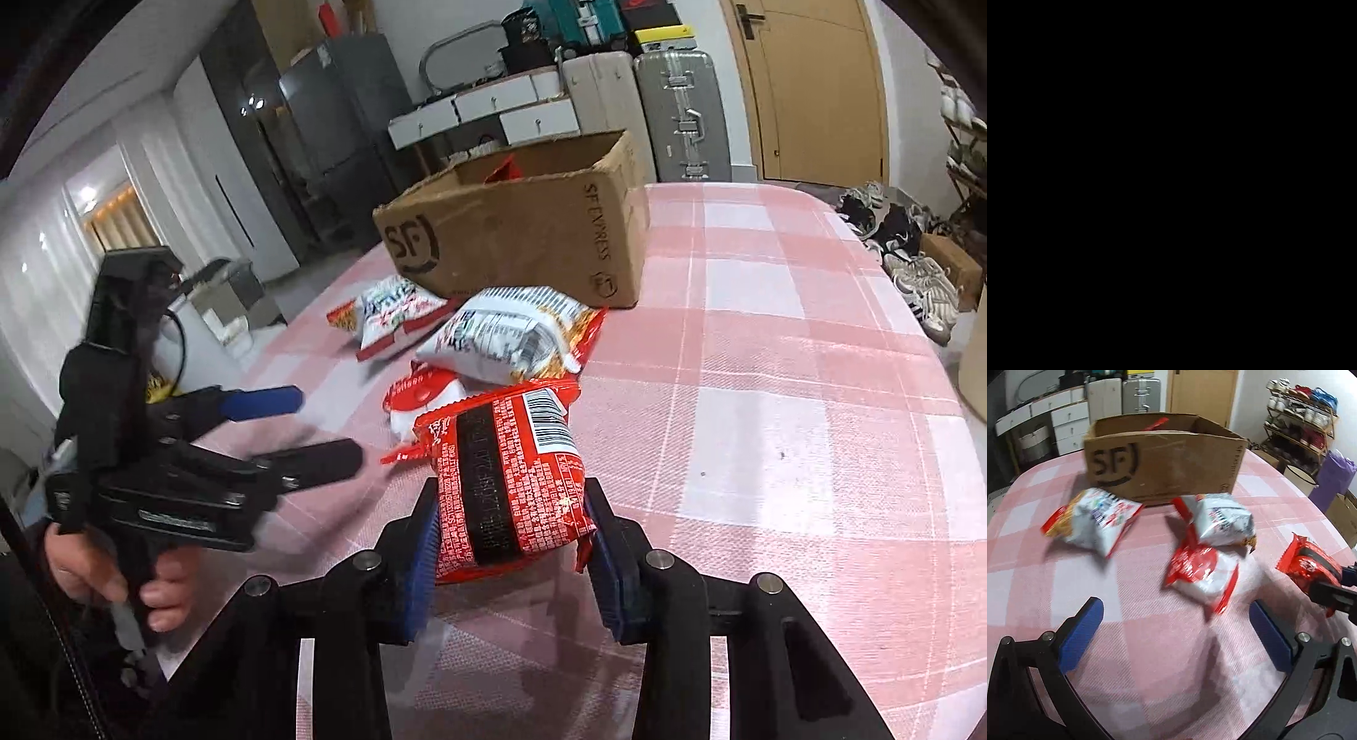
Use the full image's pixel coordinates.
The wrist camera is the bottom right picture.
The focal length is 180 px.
Prompt: I'd like to know how much farther the point at (1083,413) is than the red-and-white pouch near (1204,572) from where the camera is. No need to be exact. Spell it out.
Response: one hundred three centimetres

Prompt: I'd like to know how much farther the point at (1117,606) is than the point at (1170,677) from where the camera is. No need to be exact. Spell it out.
Response: four centimetres

Prompt: I'd like to know how much farther the point at (1175,478) is than the point at (1218,574) from where the camera is. No need to be exact. Spell it out.
Response: seven centimetres

Prompt: I'd like to know how much farther the point at (1096,501) is than the point at (1125,666) from where the camera is. No need to be exact. Spell it out.
Response: five centimetres

Prompt: Could you work out the distance between the point at (1175,478) and the red-and-white pouch near (1204,572)? No need to be exact. Spell it out.
Response: fifteen centimetres

